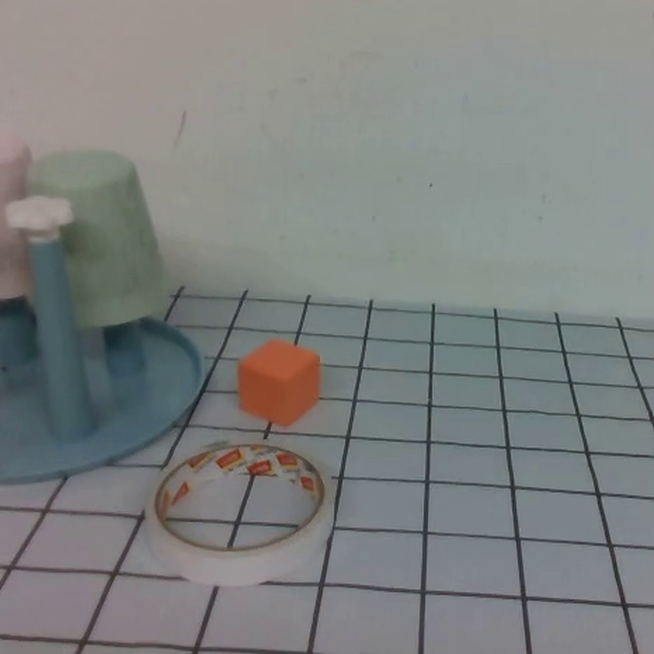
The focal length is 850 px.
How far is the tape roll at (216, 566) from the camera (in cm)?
36.2
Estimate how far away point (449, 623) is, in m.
0.347
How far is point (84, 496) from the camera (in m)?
0.392
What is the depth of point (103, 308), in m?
0.420
